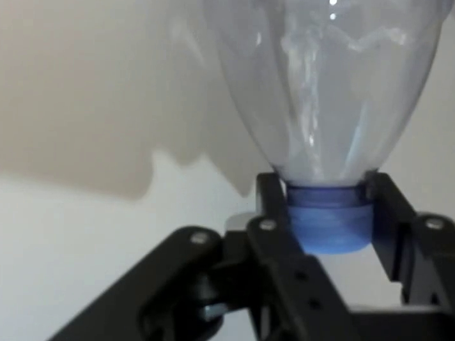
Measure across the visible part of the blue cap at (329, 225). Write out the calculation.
Physical span ~ 2.2 cm
Opposite edges: (329, 253), (330, 187)
Span in pixels = sqrt((330 - 329)**2 + (253 - 187)**2) = 66 px
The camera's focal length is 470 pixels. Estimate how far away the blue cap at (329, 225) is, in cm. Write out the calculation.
Distance = focal length * physical span / span in pixels = 470 * 2.2 / 66 = 15.7 cm
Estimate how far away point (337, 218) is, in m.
0.152
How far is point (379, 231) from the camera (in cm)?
15.2
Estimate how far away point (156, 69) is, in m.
0.192
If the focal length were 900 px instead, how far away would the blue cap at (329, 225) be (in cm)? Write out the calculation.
Distance = focal length * physical span / span in pixels = 900 * 2.2 / 66 = 30.0 cm
